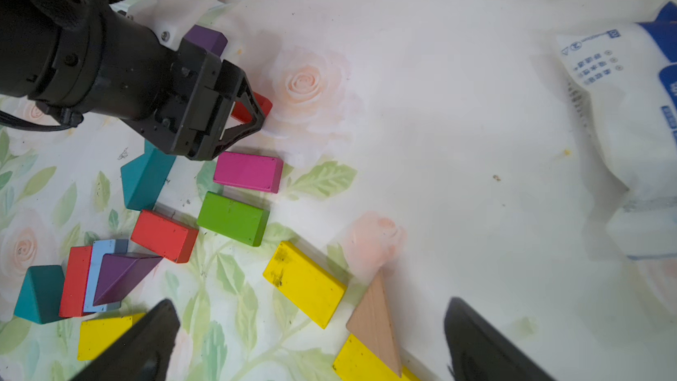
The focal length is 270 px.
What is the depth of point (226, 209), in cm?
24.0
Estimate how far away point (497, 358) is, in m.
0.068
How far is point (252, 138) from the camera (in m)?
0.268
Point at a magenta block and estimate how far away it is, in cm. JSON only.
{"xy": [247, 172], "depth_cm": 24.4}
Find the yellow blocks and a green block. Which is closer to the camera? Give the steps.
Yellow blocks: pixel (304, 285), depth ≈ 20.5 cm
Green block: pixel (232, 217), depth ≈ 23.6 cm
Compare the depths: 20.5 < 23.6
Closer to the camera: yellow blocks
